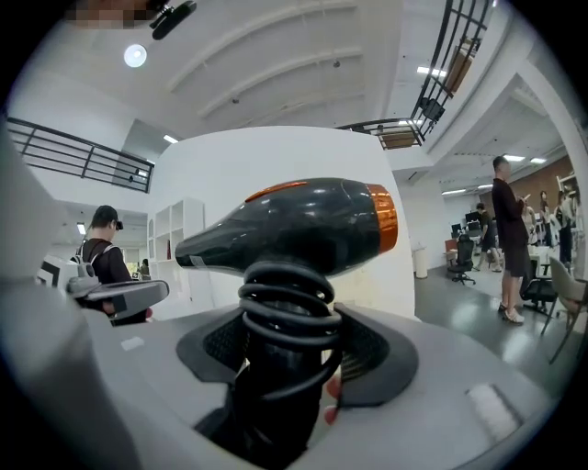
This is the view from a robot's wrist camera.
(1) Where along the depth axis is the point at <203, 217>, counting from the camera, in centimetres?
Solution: 139.6
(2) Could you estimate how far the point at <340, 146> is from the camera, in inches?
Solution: 39.2
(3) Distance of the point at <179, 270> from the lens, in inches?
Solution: 60.2
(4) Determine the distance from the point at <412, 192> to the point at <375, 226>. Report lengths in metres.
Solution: 4.512
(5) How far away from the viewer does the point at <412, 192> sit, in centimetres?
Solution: 304.5
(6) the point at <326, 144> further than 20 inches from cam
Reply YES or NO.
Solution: YES
